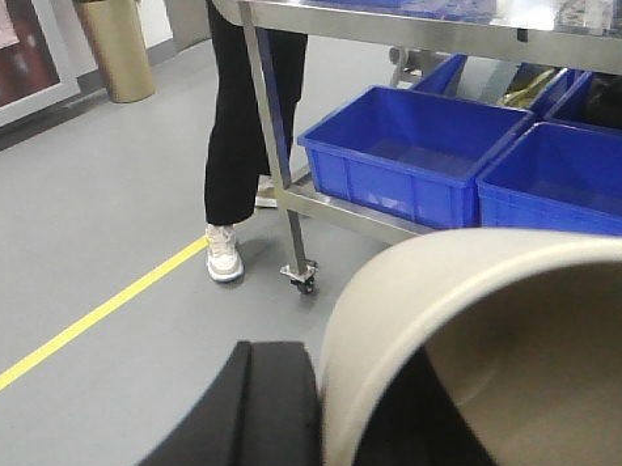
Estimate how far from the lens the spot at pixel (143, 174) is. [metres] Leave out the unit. 2.773
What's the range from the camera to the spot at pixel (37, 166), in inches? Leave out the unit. 117.2
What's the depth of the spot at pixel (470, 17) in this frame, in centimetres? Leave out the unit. 114.1
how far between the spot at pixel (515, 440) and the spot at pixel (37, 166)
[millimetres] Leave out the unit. 3120
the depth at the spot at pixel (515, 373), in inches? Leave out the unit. 6.4
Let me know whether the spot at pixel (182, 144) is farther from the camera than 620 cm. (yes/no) no
